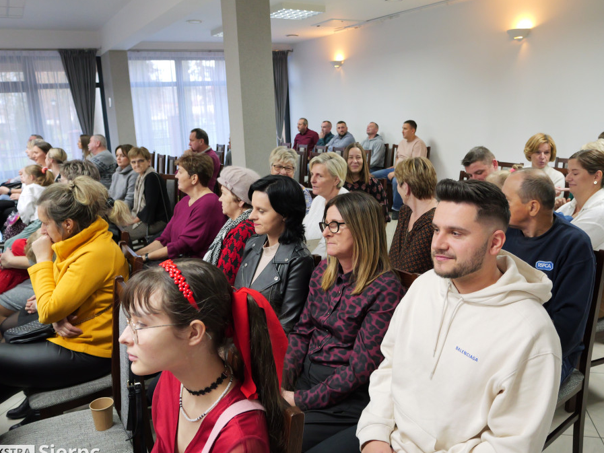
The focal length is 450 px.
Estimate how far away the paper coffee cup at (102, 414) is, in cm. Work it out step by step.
Edge pixels: (102, 397), (101, 431)
Physical size ≈ 10.6 cm
Size in the image = sqrt((102 - 101)^2 + (431 - 397)^2) = 34 px
Distance = focal length * physical size / size in the image = 450 * 10.6 / 34 = 140.3 cm
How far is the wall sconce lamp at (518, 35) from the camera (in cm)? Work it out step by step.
Edge pixels: (506, 32), (530, 32)
Physical size ≈ 30.3 cm
Size in the image = 530 - 506 = 24 px
Distance = focal length * physical size / size in the image = 450 * 30.3 / 24 = 568.1 cm
